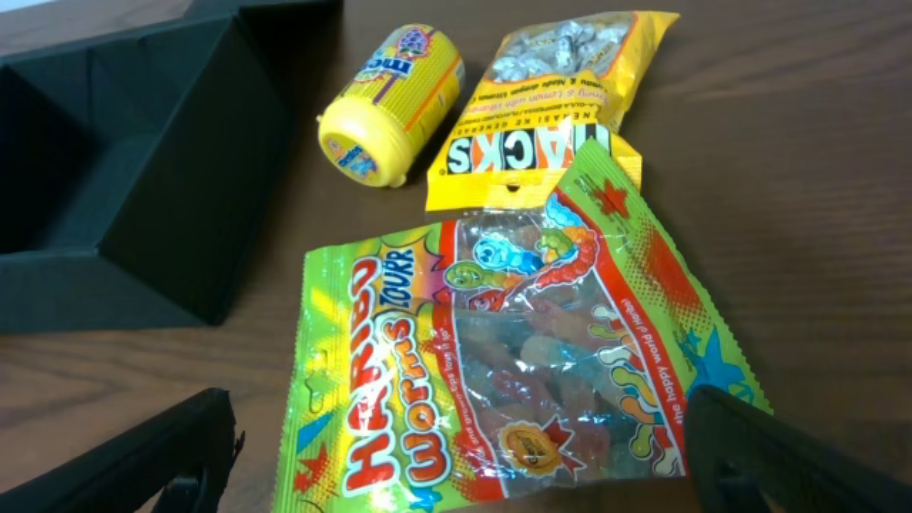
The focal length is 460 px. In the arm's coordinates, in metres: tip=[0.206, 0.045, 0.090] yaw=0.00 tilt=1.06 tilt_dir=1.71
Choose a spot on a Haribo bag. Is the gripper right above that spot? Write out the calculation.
Haribo bag: at (515, 335)
Going straight down, the gripper lands at: (510, 491)
Error right in the image ~ 0.007 m
Error up in the image ~ 0.056 m
Image right, in the arm's axes = (cos(yaw), sin(yaw)) = (cos(0.00), sin(0.00)) = (1.000, 0.000)
Image up, in the arm's axes = (-sin(yaw), cos(yaw)) = (0.000, 1.000)
Move = error right * image right + error up * image up = 0.007 * (1.000, 0.000) + 0.056 * (0.000, 1.000) = (0.007, 0.056) m
Target = tip + move = (0.206, 0.045) + (0.007, 0.056) = (0.213, 0.101) m
Distance to move = sqrt(0.007**2 + 0.056**2) = 0.056 m
Lined up (within 0.02 m)? 0.056 >= 0.02, so no
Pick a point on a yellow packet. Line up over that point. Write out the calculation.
Yellow packet: at (552, 99)
Going straight down, the gripper lands at: (510, 491)
Error right in the image ~ 0.037 m
Error up in the image ~ 0.173 m
Image right, in the arm's axes = (cos(yaw), sin(yaw)) = (cos(0.00), sin(0.00)) = (1.000, 0.000)
Image up, in the arm's axes = (-sin(yaw), cos(yaw)) = (0.000, 1.000)
Move = error right * image right + error up * image up = 0.037 * (1.000, 0.000) + 0.173 * (0.000, 1.000) = (0.037, 0.173) m
Target = tip + move = (0.206, 0.045) + (0.037, 0.173) = (0.243, 0.218) m
Distance to move = sqrt(0.037**2 + 0.173**2) = 0.177 m
Lined up to begin with (within 0.02 m)? 0.177 >= 0.02, so no
